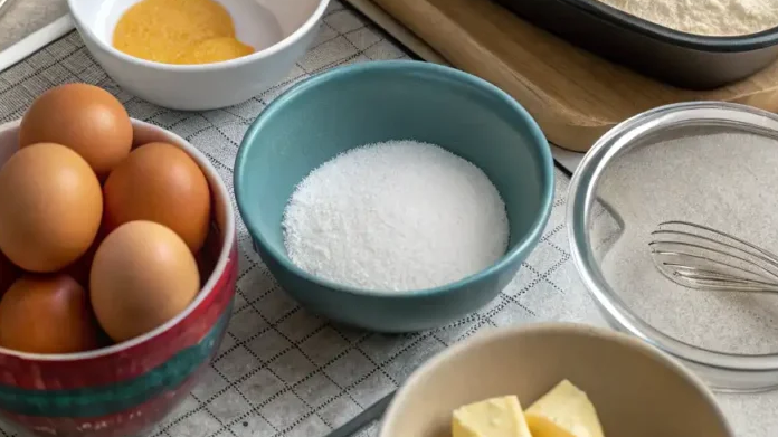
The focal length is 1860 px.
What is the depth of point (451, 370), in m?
0.700
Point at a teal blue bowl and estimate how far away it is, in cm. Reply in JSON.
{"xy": [392, 119], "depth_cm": 84.4}
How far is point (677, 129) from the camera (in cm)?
84.4
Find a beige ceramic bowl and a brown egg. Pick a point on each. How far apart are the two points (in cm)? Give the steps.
Beige ceramic bowl: pixel (626, 420), depth ≈ 71.1 cm
Brown egg: pixel (45, 207), depth ≈ 68.4 cm
Offset in the image plane ≈ 23.2 cm
Depth offset = 71.1 - 68.4 = 2.7 cm
Total distance = sqrt(offset in the image plane^2 + depth offset^2) = sqrt(23.2^2 + 2.7^2) = 23.4 cm
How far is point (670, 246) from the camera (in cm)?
81.7
